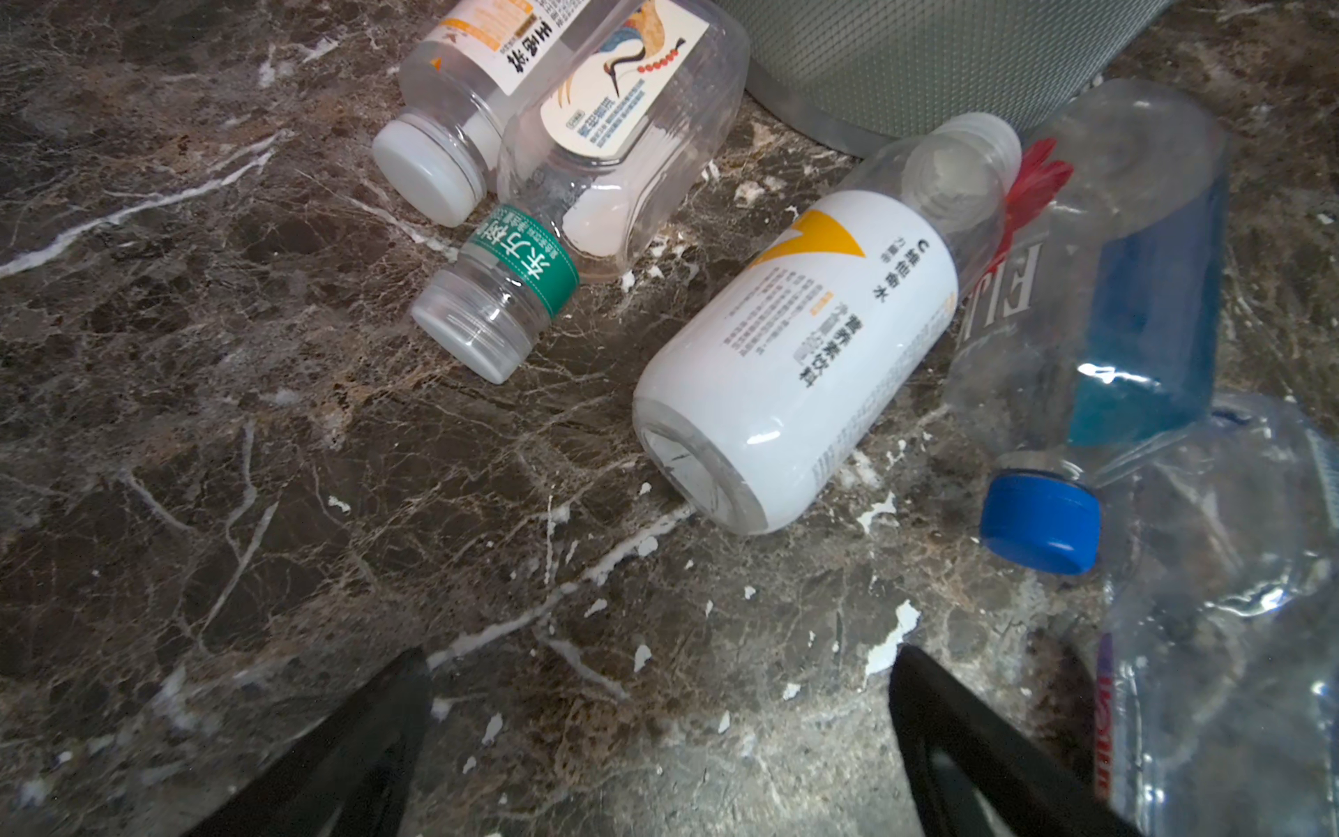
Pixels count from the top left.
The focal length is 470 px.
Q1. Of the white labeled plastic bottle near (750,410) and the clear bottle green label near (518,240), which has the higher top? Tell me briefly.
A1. It's the white labeled plastic bottle.

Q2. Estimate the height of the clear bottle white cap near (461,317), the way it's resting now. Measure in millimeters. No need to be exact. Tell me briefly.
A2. Its top is 47 mm up.

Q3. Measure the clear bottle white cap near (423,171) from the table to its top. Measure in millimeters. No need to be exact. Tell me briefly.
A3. Its top is 48 mm up.

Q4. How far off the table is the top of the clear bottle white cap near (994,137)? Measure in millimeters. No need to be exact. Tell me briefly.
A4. It reaches 49 mm.

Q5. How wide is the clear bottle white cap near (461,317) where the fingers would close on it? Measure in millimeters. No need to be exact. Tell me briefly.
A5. It measures about 22 mm.

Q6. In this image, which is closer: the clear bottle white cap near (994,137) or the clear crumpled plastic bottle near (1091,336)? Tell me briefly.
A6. That's the clear crumpled plastic bottle.

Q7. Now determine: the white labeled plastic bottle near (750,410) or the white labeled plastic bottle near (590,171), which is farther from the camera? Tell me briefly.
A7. The white labeled plastic bottle near (590,171), it's more distant.

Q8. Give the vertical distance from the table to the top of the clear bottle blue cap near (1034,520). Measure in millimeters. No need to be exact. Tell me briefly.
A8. It reaches 47 mm.

